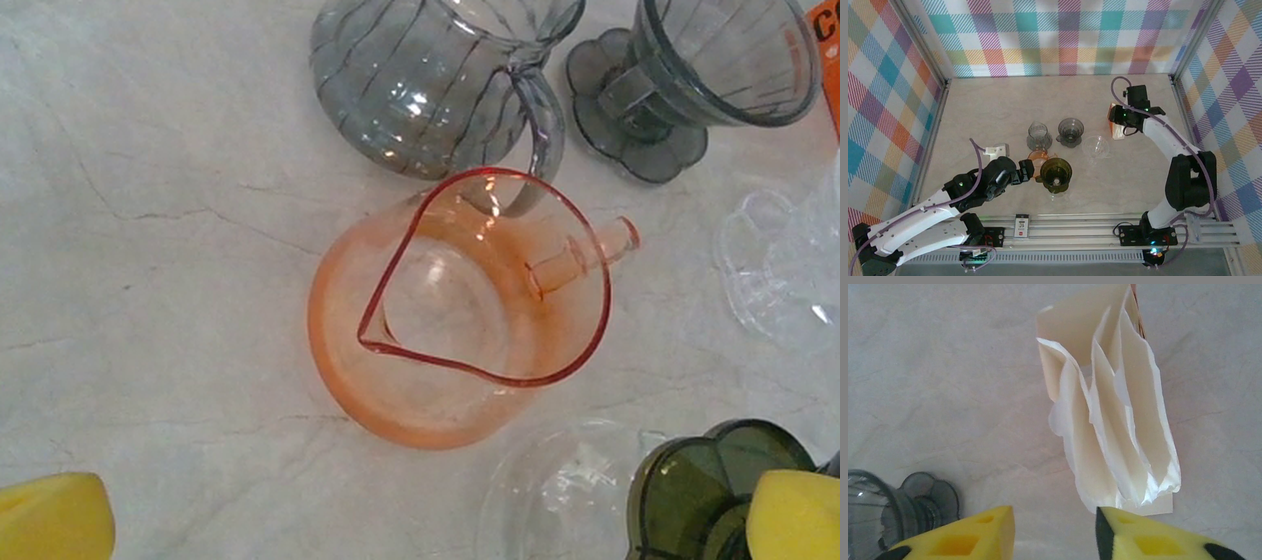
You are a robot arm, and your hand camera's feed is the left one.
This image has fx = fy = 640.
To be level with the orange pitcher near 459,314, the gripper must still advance eighteen centimetres.
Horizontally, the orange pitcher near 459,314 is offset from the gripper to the right.
